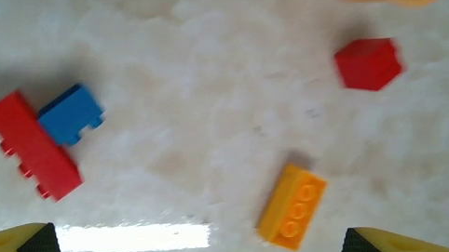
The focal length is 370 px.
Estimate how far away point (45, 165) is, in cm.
20.3
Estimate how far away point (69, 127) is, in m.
0.205
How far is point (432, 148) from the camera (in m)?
0.383
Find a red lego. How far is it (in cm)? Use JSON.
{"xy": [10, 116], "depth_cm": 19.2}
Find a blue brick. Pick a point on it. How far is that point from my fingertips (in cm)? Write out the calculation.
Where the fingertips would meet: at (201, 243), depth ≈ 9.4 cm
Blue brick: at (74, 111), depth ≈ 20.5 cm
Ahead = object depth - fingertip depth = 20.5 - 9.4 = 11.1 cm
Right of the fingertips ≈ -7.0 cm
Down from the fingertips ≈ -3.4 cm
Straight-line distance = √(ahead² + right² + down²) = √(11.1² + (-7.0)² + (-3.4)²) = 13.6 cm
